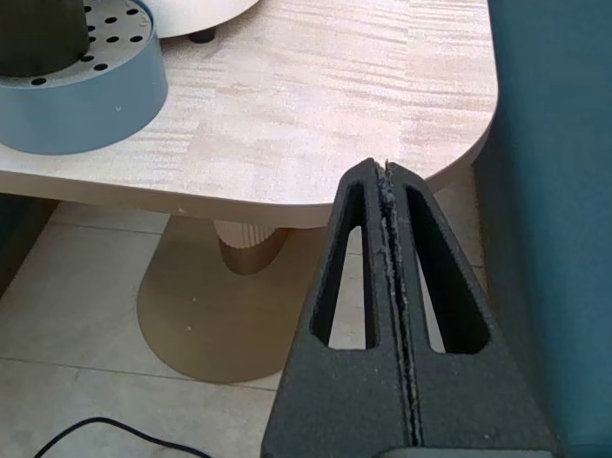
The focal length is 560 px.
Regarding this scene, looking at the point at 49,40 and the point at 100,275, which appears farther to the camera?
the point at 100,275

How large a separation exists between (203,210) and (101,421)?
28.06 inches

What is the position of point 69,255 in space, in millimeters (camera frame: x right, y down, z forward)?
(-473, 52, 1130)

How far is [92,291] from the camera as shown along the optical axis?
1072 millimetres

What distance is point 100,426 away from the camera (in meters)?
0.91

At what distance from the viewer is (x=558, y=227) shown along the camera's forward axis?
61.9cm

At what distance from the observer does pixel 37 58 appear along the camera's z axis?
316mm

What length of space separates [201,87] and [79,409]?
72.8 centimetres

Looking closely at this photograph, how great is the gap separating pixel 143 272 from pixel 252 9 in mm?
744

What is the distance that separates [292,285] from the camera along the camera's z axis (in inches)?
41.63

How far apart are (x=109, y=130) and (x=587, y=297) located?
0.48m

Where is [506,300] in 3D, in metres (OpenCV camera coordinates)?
(0.256, 0.091, 0.705)

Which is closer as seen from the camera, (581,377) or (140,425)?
(581,377)

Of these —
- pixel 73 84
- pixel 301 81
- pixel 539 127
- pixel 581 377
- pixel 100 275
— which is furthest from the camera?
pixel 100 275

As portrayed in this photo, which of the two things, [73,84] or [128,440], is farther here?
[128,440]

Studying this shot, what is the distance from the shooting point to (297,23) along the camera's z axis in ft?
1.44

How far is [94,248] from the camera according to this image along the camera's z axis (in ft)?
3.73

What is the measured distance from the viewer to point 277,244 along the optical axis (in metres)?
1.09

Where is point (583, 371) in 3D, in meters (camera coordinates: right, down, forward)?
(0.258, 0.133, 0.510)

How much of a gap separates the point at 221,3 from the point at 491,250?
1.819 ft

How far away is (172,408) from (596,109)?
31.31 inches

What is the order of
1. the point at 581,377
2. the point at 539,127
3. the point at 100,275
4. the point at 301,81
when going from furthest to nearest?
the point at 100,275, the point at 539,127, the point at 581,377, the point at 301,81

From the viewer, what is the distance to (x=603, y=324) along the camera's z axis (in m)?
0.54
